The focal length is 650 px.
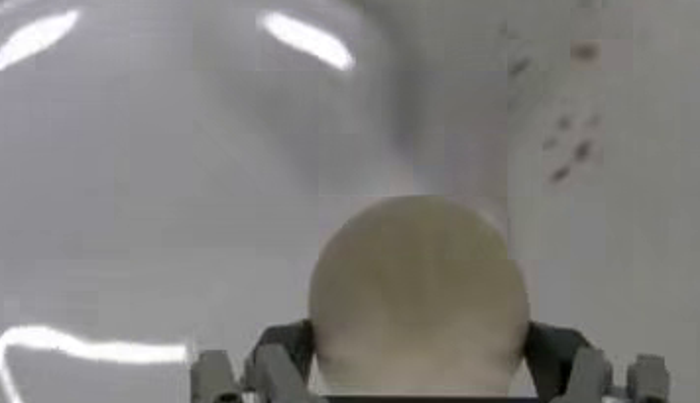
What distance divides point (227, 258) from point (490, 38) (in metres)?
0.19

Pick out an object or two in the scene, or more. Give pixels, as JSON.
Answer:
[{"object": "small round cream-white dough bun", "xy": [417, 297]}]

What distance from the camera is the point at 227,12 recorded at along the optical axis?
32.5cm

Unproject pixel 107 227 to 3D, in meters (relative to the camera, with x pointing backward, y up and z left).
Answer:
(-0.334, -0.013, 0.123)

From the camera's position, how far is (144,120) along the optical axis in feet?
1.09

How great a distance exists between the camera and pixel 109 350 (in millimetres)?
338

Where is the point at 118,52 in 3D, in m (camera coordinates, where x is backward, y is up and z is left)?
(-0.324, 0.074, 0.114)

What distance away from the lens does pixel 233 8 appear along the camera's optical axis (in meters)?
0.33

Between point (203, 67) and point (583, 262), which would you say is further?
point (583, 262)

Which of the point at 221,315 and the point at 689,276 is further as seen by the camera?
the point at 689,276

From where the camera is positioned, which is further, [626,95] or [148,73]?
[626,95]

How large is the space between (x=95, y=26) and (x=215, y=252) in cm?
12.6

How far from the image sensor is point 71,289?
0.33 metres

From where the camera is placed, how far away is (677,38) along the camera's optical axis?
36.6 centimetres

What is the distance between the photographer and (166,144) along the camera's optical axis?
334mm

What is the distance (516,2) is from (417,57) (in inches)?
2.60

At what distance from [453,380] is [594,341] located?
0.19m

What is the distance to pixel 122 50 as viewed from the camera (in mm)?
324
